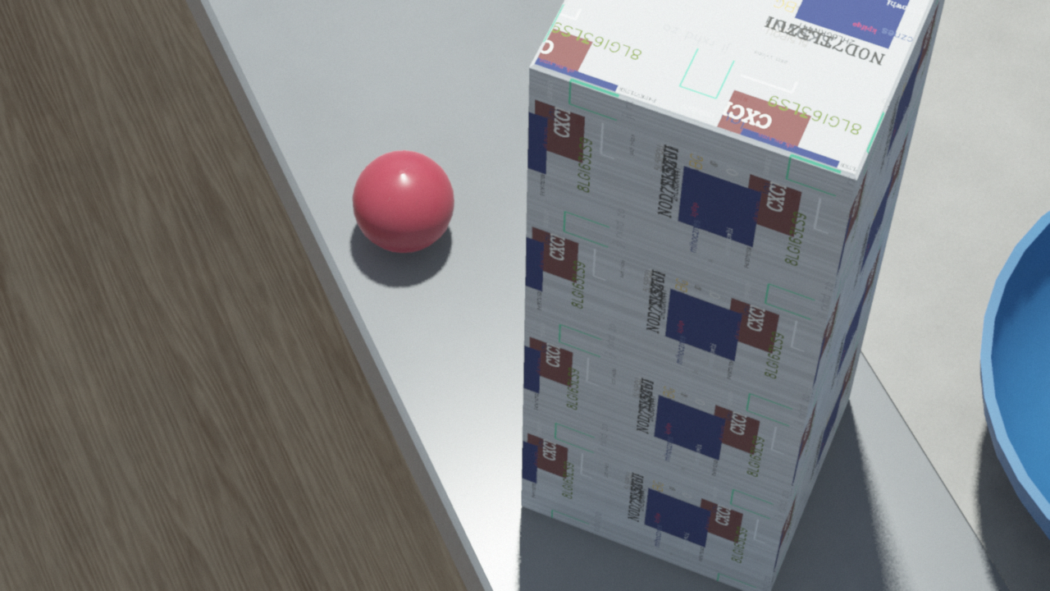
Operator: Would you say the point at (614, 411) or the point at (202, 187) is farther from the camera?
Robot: point at (202, 187)
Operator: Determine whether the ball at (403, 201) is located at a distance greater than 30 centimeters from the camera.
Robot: yes
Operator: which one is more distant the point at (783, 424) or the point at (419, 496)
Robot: point at (419, 496)
